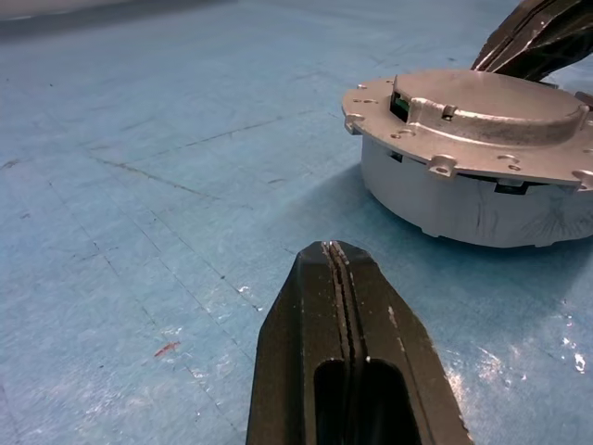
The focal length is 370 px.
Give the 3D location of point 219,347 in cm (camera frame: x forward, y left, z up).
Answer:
(10.6, 2.2, -3.6)

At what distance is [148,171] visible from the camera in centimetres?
18.0

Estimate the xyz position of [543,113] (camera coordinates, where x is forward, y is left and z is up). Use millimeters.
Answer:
(117, -79, 36)

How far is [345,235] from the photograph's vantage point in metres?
0.140

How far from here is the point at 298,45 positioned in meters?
0.334

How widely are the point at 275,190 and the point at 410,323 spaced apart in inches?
4.16

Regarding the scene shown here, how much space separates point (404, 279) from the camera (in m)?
0.123

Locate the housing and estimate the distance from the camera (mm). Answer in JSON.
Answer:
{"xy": [446, 199], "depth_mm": 116}

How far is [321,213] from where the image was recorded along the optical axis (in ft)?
0.494

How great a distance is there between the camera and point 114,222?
150 mm

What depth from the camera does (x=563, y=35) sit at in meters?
0.143

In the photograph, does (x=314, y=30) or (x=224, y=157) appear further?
(x=314, y=30)

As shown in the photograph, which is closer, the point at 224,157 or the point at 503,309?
the point at 503,309

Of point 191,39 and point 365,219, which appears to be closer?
point 365,219

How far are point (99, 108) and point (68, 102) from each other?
30 mm

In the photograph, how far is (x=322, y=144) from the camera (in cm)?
19.5

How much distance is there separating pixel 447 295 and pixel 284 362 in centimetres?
7.5

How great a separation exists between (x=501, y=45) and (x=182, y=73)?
22.4 cm
